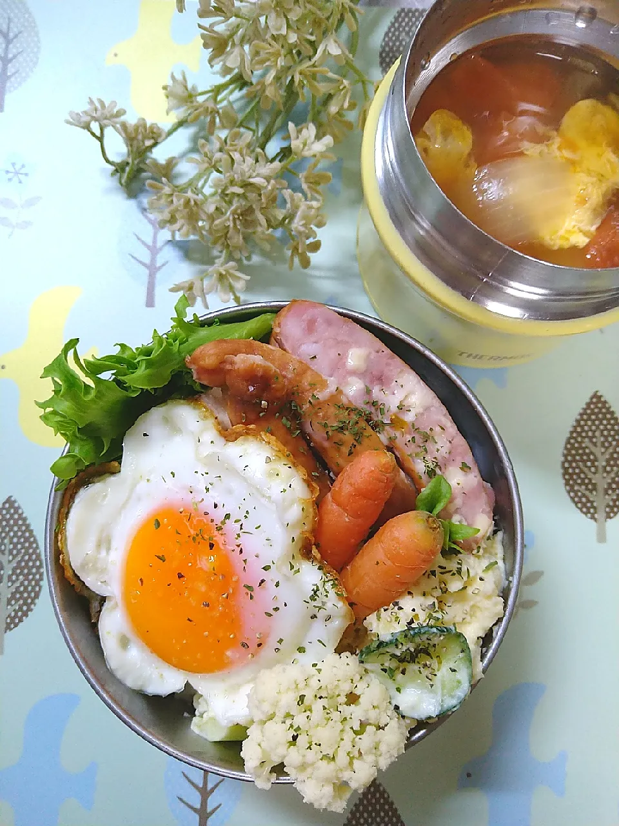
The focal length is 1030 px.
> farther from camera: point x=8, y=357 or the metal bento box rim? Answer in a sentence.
Point x=8, y=357 is deeper.
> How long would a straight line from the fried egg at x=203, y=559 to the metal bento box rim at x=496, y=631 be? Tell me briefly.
Roughly 8.4 cm.
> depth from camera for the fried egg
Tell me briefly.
28.6 cm or so.
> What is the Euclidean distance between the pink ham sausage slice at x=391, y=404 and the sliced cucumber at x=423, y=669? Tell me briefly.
Around 7.5 cm, point to point.
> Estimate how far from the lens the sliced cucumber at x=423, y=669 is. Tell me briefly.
Around 27.6 cm.
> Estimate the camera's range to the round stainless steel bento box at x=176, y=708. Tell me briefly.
Roughly 30.2 cm.
